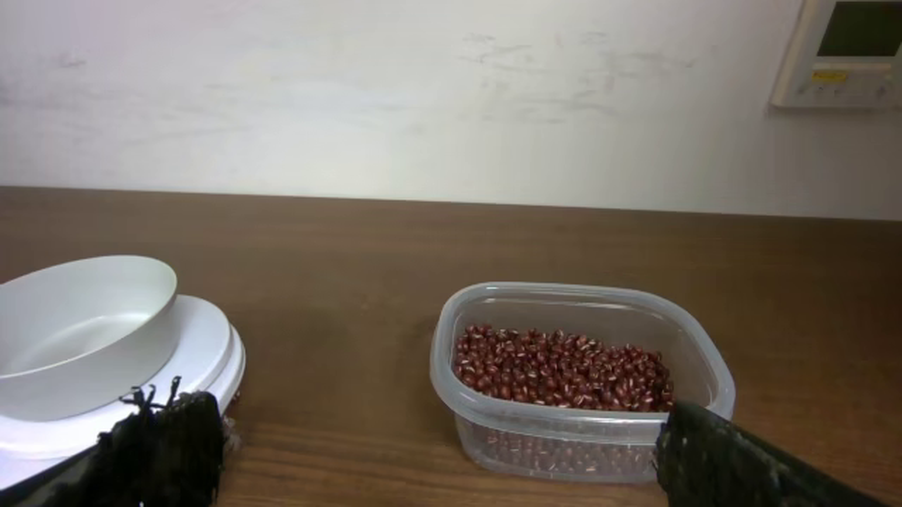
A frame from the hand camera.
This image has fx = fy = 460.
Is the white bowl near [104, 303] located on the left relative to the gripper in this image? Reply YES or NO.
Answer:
YES
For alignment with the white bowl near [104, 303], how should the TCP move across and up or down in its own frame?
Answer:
left by 9.8 inches; down by 3.9 inches
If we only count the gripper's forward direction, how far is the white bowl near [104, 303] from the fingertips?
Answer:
8.2 inches
